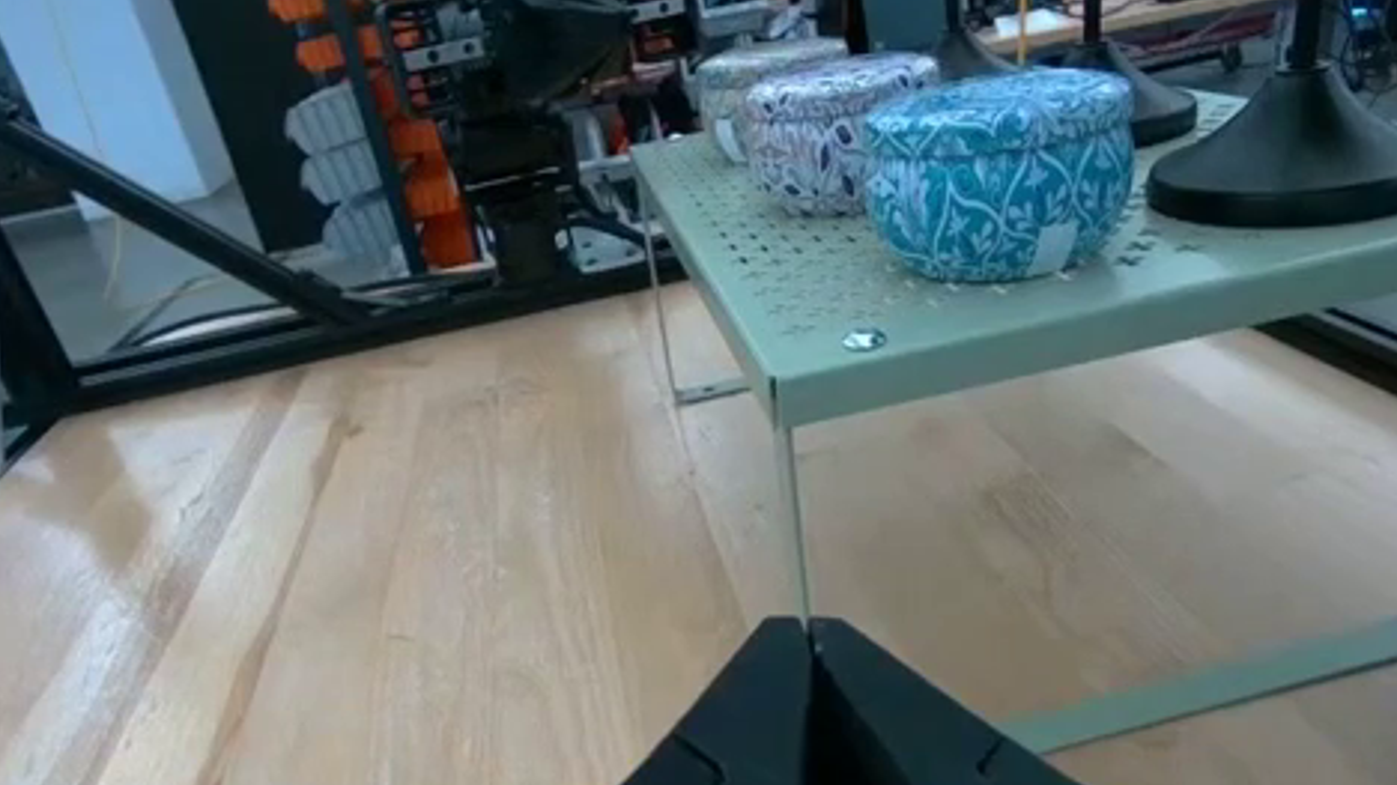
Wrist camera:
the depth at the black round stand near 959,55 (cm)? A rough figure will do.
about 42 cm
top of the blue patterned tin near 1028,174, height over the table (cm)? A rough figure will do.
about 18 cm
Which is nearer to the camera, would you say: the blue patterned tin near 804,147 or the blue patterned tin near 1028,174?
the blue patterned tin near 1028,174
